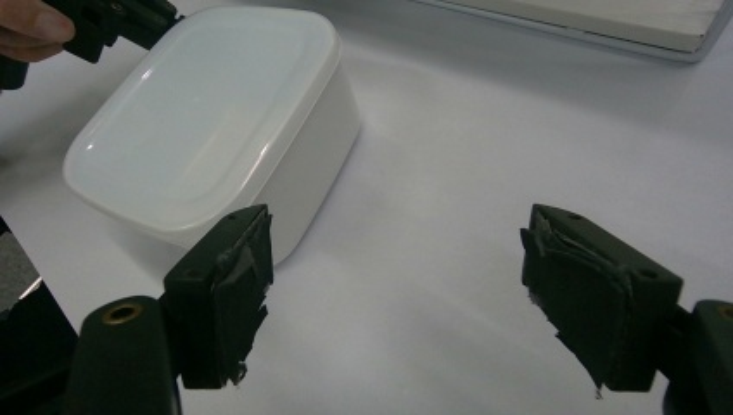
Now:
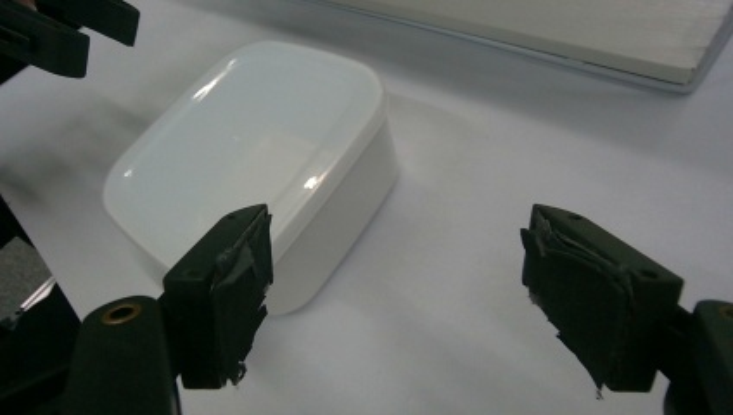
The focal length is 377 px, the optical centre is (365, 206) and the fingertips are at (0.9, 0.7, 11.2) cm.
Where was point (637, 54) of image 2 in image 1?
[640, 21]
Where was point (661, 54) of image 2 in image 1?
[667, 20]
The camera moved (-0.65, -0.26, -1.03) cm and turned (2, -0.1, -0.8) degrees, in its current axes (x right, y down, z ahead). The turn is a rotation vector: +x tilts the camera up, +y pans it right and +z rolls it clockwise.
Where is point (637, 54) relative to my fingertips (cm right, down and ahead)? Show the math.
Same point in image 1: (640, 21)
Lens distortion: small
Without the rotation = (640, 21) rotated by (-2, 0.1, 0.8) degrees = (639, 41)
Disparity in y = 41 - 54 = -13 px
Pixels from centre = 41 - 206 = -165 px
Depth = (focal length · move down - pixels from centre · move ahead) / disparity = (377 · (-0.26) - (-165) · (-1.03)) / (-13) = (-98.02 - 169.95) / (-13) = -267.97 / (-13) = 20.6 cm
Right of the camera ≈ 15.0 cm
Down from the camera ≈ -8.4 cm
From the fingertips = (right, down, depth) - fingertips = (15.0, -8.4, 20.6) - (0.9, 0.7, 11.2) = (14.1, -9.1, 9.4) cm
Is that point where the fingertips would close? no
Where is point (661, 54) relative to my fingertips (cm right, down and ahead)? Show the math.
Same point in image 1: (667, 20)
Lens distortion: small
Without the rotation = (667, 20) rotated by (-2, 0.1, 0.8) degrees = (666, 40)
Disparity in y = 40 - 54 = -14 px
Pixels from centre = 40 - 206 = -166 px
Depth = (focal length · move down - pixels from centre · move ahead) / disparity = (377 · (-0.26) - (-166) · (-1.03)) / (-14) = (-98.02 - 170.98) / (-14) = -269 / (-14) = 19.2 cm
Right of the camera ≈ 15.2 cm
Down from the camera ≈ -7.9 cm
From the fingertips = (right, down, depth) - fingertips = (15.2, -7.9, 19.2) - (0.9, 0.7, 11.2) = (14.3, -8.6, 8.0) cm
Is that point where the fingertips would close? no
